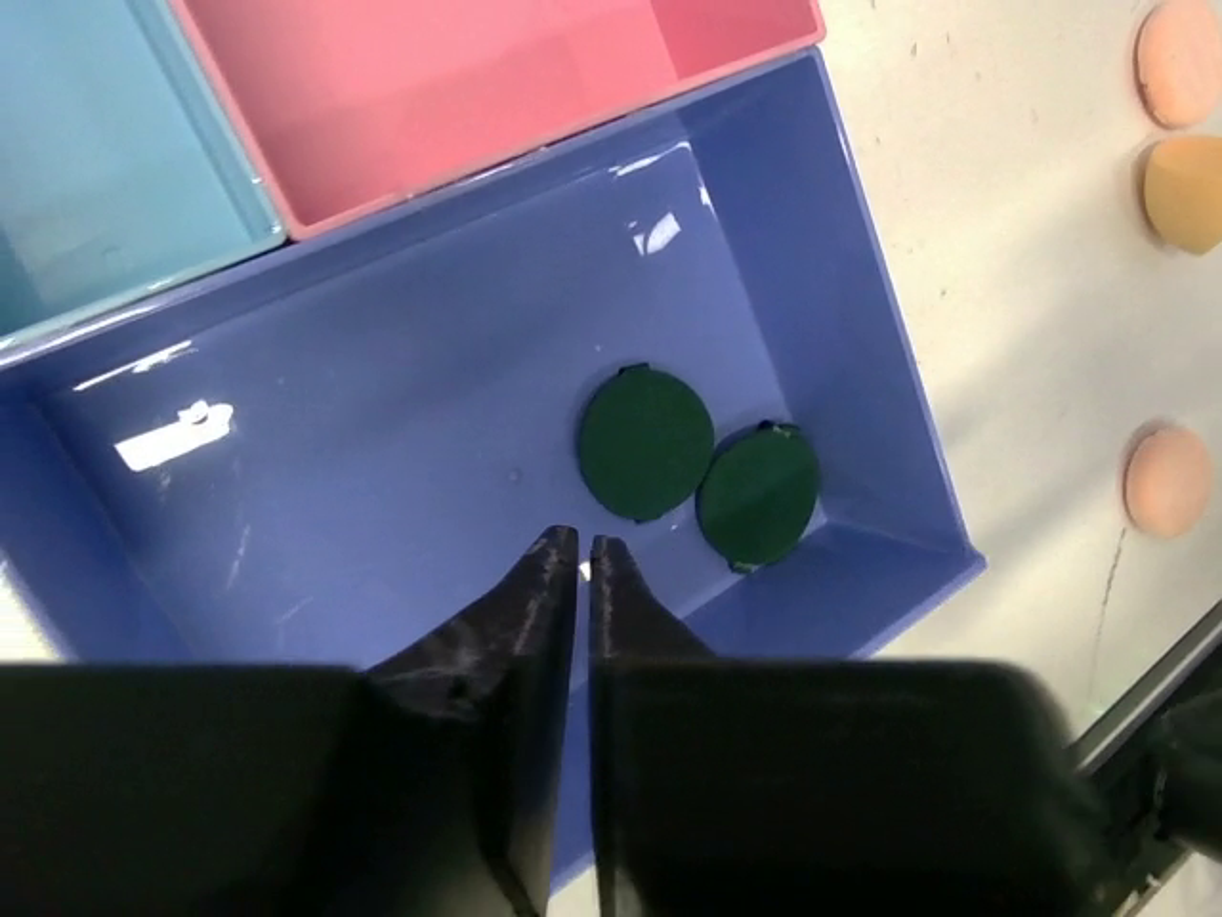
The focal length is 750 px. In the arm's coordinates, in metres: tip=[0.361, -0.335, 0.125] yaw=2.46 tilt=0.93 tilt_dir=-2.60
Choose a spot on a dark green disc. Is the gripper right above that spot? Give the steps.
Dark green disc: pixel (646, 428)
Where the gripper would land: (461, 506)
Offset right in the picture ≈ 0.061 m
Offset up in the picture ≈ 0.026 m
Picture right, in the arm's axes = (cos(yaw), sin(yaw)) = (cos(2.46), sin(2.46)) = (-0.777, 0.630)
Picture up, in the arm's axes = (-sin(yaw), cos(yaw)) = (-0.630, -0.777)
Move = offset right × picture right + offset up × picture up = 0.061 × (-0.777, 0.630) + 0.026 × (-0.630, -0.777) = (-0.064, 0.018) m
New position = tip + move = (0.361, -0.335) + (-0.064, 0.018) = (0.297, -0.317) m
Length of the move = √((-0.064)² + 0.018²) = 0.066 m
Lined up (within 0.02 m)? 0.066 ≥ 0.02, so no
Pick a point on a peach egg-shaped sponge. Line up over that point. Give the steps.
Peach egg-shaped sponge: pixel (1169, 472)
Where the gripper would land: (461, 506)
Offset right in the picture ≈ 0.368 m
Offset up in the picture ≈ 0.006 m
Picture right, in the arm's axes = (cos(yaw), sin(yaw)) = (cos(2.46), sin(2.46)) = (-0.777, 0.630)
Picture up, in the arm's axes = (-sin(yaw), cos(yaw)) = (-0.630, -0.777)
Move = offset right × picture right + offset up × picture up = 0.368 × (-0.777, 0.630) + 0.006 × (-0.630, -0.777) = (-0.290, 0.227) m
New position = tip + move = (0.361, -0.335) + (-0.290, 0.227) = (0.071, -0.108) m
Length of the move = √((-0.290)² + 0.227²) = 0.368 m
Lined up before the move (within 0.02 m)? 0.368 ≥ 0.02, so no
